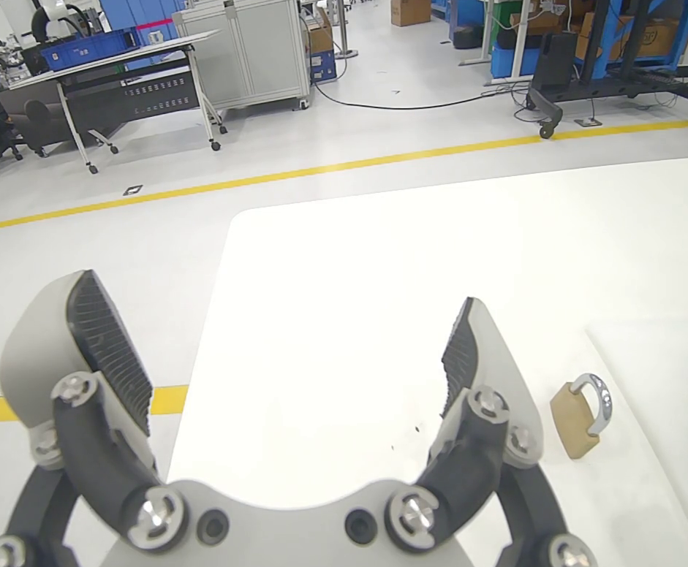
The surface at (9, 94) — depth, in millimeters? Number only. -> 2524
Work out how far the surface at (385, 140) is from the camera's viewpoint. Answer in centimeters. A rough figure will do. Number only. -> 233
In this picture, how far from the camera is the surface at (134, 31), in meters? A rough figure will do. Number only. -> 2.25
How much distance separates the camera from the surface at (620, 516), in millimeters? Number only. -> 237
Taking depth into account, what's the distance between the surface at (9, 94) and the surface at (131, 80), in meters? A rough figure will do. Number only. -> 1.31
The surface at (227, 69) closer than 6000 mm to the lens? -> Yes.
